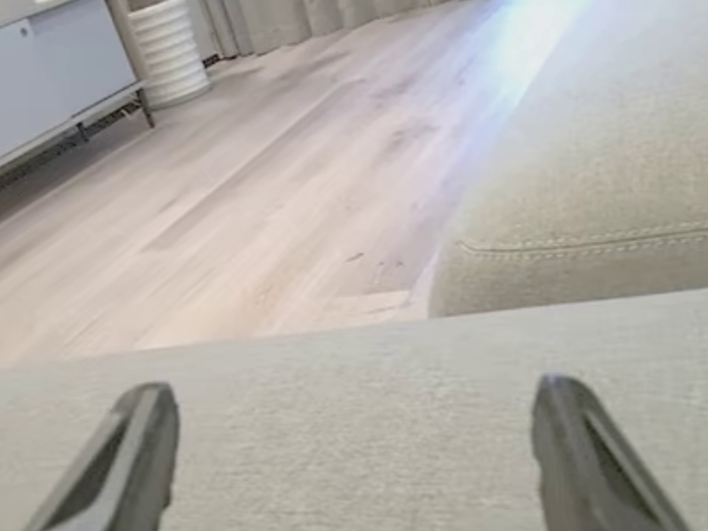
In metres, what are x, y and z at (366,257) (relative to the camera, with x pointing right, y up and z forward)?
(0.020, 0.012, 1.436)

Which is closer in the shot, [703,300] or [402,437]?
[402,437]

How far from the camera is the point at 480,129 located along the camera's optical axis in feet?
6.155

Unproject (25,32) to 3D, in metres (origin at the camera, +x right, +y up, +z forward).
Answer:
(-0.955, 0.674, 2.593)

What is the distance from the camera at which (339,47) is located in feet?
11.077

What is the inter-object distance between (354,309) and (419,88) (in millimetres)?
1262

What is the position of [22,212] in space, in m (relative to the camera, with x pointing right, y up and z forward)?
(-0.942, 0.148, 2.494)

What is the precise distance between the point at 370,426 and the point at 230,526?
0.058 meters

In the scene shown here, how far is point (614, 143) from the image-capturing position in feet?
1.739

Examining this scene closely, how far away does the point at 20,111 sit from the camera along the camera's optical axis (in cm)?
253.5

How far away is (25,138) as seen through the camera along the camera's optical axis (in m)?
2.549

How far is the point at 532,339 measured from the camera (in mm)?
314

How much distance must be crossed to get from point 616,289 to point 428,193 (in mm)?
1161

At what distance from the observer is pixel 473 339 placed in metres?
0.328

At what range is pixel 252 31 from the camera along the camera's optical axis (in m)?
3.959

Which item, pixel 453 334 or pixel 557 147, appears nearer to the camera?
pixel 453 334

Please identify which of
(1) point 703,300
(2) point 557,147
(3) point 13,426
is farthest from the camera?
(2) point 557,147

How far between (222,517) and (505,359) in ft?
0.369

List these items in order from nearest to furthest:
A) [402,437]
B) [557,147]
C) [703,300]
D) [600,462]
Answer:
[600,462]
[402,437]
[703,300]
[557,147]

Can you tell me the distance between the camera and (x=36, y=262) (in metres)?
2.004

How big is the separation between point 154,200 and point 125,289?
578mm

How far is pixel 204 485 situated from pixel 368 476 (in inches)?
2.26
